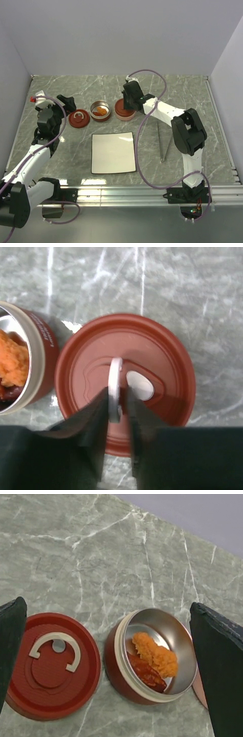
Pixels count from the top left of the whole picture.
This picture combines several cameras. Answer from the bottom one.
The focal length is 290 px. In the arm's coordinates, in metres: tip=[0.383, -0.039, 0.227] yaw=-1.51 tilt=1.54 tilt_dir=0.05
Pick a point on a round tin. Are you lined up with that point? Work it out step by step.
Round tin: pixel (118, 648)
Going straight down, the gripper lands at: (17, 694)
Error right in the picture: about 0.096 m
Error up in the picture: about 0.057 m
Picture right, in the arm's axes = (cos(yaw), sin(yaw)) = (cos(-1.51), sin(-1.51)) = (0.061, -0.998)
Picture up, in the arm's axes = (-sin(yaw), cos(yaw)) = (0.998, 0.061)
Move = error right * picture right + error up * picture up = 0.096 * (0.061, -0.998) + 0.057 * (0.998, 0.061) = (0.063, -0.092) m
Target = tip + move = (0.383, -0.039) + (0.063, -0.092) = (0.446, -0.131) m
Distance to move = sqrt(0.063^2 + (-0.092)^2) = 0.112 m
Lined up (within 0.02 m)? 0.112 >= 0.02, so no
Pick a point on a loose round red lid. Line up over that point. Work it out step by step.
Loose round red lid: pixel (53, 665)
Going straight down, the gripper lands at: (17, 694)
Error right in the picture: about 0.031 m
Error up in the picture: about 0.034 m
Picture right, in the arm's axes = (cos(yaw), sin(yaw)) = (cos(-1.51), sin(-1.51)) = (0.061, -0.998)
Picture up, in the arm's axes = (-sin(yaw), cos(yaw)) = (0.998, 0.061)
Move = error right * picture right + error up * picture up = 0.031 * (0.061, -0.998) + 0.034 * (0.998, 0.061) = (0.036, -0.029) m
Target = tip + move = (0.383, -0.039) + (0.036, -0.029) = (0.419, -0.068) m
Distance to move = sqrt(0.036^2 + (-0.029)^2) = 0.046 m
Already lined up (within 0.02 m)? 0.046 >= 0.02, so no
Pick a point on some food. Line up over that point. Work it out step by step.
Food: pixel (152, 656)
Going straight down, the gripper lands at: (17, 694)
Error right in the picture: about 0.151 m
Error up in the picture: about 0.063 m
Picture right, in the arm's axes = (cos(yaw), sin(yaw)) = (cos(-1.51), sin(-1.51)) = (0.061, -0.998)
Picture up, in the arm's axes = (-sin(yaw), cos(yaw)) = (0.998, 0.061)
Move = error right * picture right + error up * picture up = 0.151 * (0.061, -0.998) + 0.063 * (0.998, 0.061) = (0.072, -0.147) m
Target = tip + move = (0.383, -0.039) + (0.072, -0.147) = (0.455, -0.186) m
Distance to move = sqrt(0.072^2 + (-0.147)^2) = 0.164 m
Already lined up (within 0.02 m)? 0.164 >= 0.02, so no
